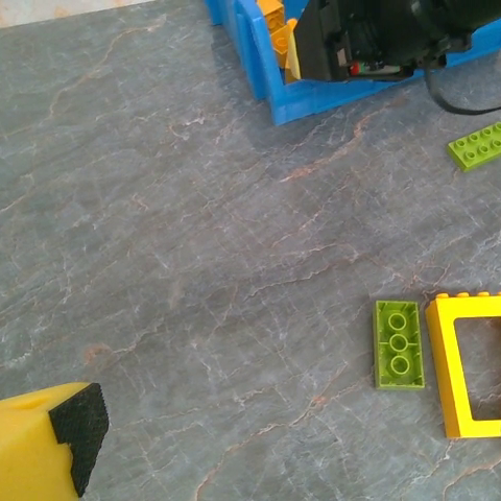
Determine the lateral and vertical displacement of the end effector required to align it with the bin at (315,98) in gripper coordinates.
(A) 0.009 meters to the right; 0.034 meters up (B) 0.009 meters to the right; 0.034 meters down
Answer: (A) 0.009 meters to the right; 0.034 meters up
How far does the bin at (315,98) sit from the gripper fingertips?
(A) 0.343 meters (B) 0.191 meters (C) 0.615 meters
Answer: (A) 0.343 meters
